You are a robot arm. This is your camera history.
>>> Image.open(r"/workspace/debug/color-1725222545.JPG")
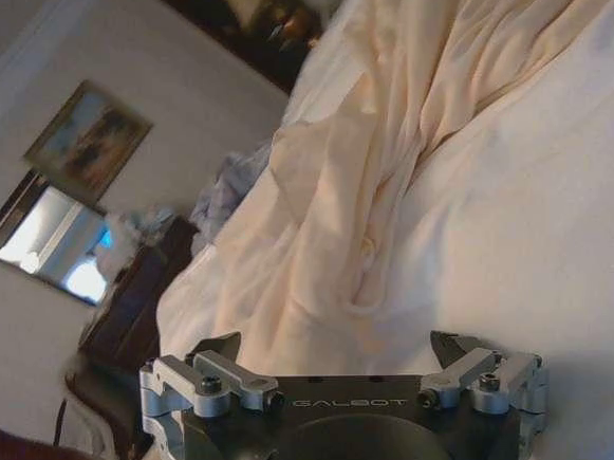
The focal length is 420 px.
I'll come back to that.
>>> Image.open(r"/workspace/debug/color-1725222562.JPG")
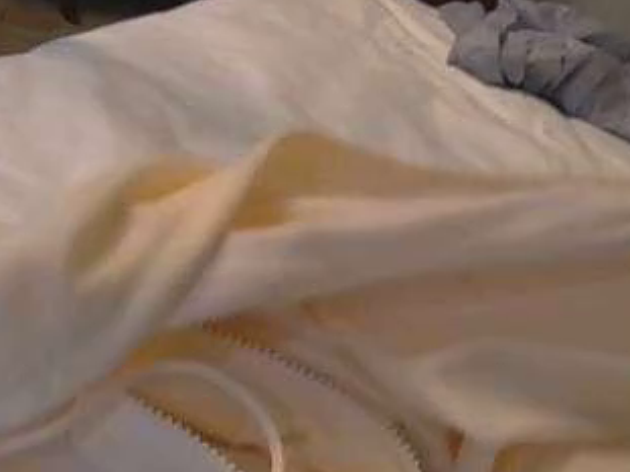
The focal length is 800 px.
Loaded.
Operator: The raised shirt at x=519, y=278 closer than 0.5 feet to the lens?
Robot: no
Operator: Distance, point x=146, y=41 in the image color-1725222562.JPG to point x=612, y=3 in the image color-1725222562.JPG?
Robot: 10.5 feet
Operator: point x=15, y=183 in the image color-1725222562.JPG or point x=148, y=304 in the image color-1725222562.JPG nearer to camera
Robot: point x=148, y=304 in the image color-1725222562.JPG
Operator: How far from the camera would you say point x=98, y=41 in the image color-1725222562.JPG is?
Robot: 2.3 feet
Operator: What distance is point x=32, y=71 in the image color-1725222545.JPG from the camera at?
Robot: 11.1 feet
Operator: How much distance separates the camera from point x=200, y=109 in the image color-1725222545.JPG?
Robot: 12.5 feet
